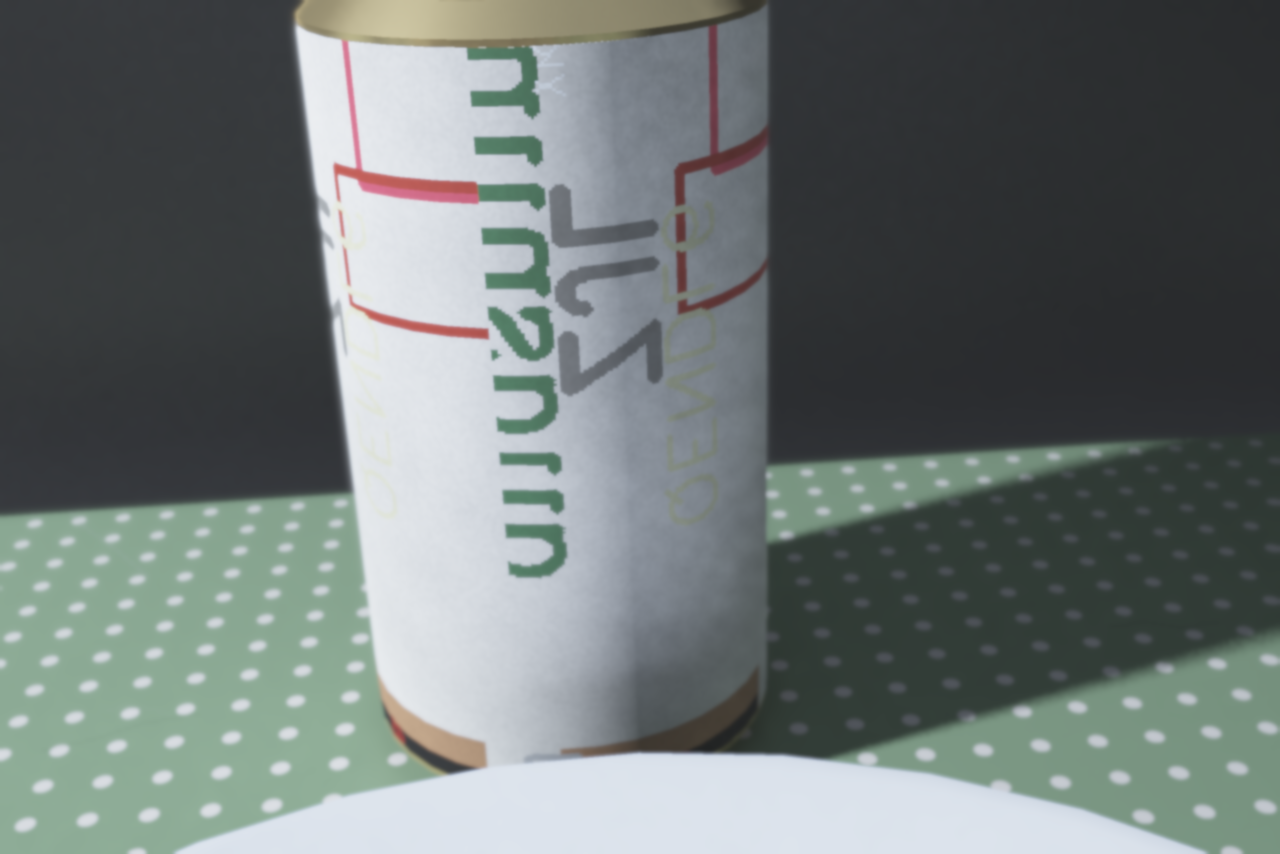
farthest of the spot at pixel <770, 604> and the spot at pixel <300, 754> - The spot at pixel <770, 604>.
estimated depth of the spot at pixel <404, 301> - 197 mm.
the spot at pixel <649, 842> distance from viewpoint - 194 mm.
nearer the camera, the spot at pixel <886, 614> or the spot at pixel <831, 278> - The spot at pixel <886, 614>.
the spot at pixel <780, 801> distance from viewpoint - 197 mm.
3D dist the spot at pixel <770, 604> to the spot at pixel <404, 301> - 114 mm.
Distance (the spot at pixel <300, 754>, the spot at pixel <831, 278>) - 184 mm.
